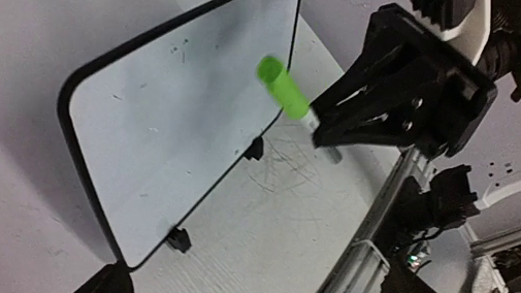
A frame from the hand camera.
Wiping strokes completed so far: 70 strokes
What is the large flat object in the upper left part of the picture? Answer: It is a whiteboard with a black border.
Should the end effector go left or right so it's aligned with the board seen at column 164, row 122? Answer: left
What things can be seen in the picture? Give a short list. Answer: Whiteboard, green marker, black gripper, table
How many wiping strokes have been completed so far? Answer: 70 strokes have been completed so far.
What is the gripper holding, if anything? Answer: The gripper is holding a marker with a green end.
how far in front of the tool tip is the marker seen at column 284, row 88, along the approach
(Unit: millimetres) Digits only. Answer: 80
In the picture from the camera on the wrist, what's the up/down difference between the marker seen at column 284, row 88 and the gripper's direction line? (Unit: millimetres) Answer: up by 27
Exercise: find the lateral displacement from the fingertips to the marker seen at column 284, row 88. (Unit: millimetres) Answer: right by 11
